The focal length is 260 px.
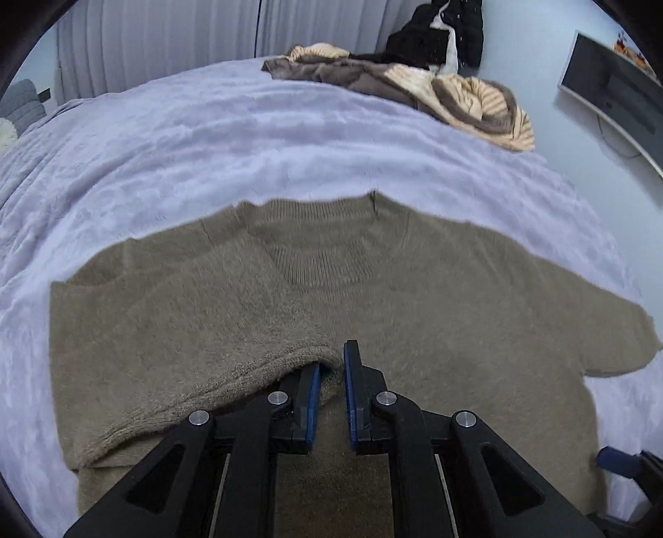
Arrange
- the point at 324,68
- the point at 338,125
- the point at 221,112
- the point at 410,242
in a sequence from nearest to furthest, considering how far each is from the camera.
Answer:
the point at 410,242 < the point at 338,125 < the point at 221,112 < the point at 324,68

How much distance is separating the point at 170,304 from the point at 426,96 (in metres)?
0.537

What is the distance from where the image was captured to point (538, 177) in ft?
1.040

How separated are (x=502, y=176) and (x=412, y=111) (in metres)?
0.213

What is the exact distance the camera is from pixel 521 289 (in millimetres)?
193

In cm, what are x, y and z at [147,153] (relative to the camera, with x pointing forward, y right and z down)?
(23.0, -23.7, -16.4)

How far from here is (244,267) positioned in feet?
0.551

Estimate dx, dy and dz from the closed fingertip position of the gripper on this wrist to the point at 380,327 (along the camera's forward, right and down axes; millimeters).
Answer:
(28, 30, -6)

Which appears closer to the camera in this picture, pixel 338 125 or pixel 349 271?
pixel 349 271

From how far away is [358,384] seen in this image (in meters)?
0.085

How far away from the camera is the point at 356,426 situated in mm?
67

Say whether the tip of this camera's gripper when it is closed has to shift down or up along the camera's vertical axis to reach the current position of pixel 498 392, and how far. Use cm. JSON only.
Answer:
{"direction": "down", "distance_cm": 3.9}

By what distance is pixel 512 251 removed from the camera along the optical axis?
0.715ft

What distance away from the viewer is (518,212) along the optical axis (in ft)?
0.849

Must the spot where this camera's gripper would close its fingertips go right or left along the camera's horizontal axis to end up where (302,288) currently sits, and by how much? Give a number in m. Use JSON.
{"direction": "left", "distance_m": 0.020}

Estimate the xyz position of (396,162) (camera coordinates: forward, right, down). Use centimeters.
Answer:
(25.9, 7.0, -13.5)

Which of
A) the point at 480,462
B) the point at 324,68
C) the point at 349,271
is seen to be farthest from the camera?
the point at 324,68

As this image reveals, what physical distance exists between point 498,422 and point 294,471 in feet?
0.417

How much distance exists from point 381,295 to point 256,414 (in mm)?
124

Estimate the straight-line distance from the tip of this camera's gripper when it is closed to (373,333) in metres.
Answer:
0.036

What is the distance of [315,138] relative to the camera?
285mm

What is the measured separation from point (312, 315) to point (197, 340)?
7.3 centimetres

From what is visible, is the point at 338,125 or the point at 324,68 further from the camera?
the point at 324,68

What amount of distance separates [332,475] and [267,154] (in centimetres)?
30.0

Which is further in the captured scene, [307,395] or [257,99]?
[257,99]

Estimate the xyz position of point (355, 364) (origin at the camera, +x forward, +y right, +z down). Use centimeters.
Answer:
(9.7, 0.8, 3.3)

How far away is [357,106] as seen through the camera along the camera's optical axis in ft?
1.217
